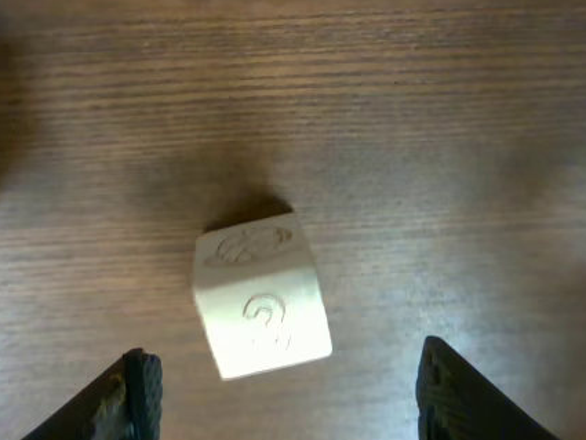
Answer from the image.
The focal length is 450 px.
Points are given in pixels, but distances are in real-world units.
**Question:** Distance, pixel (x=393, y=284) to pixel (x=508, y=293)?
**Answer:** 1.6 inches

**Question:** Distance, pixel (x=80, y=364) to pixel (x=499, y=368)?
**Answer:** 5.9 inches

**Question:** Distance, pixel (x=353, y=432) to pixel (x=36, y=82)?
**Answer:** 6.2 inches

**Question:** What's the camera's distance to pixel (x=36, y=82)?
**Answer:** 4.3 inches

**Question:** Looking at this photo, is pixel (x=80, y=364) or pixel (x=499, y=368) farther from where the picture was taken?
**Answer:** Pixel (x=499, y=368)

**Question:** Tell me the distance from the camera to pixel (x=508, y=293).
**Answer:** 6.1 inches

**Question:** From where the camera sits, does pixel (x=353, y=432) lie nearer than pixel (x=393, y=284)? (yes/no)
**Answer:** No

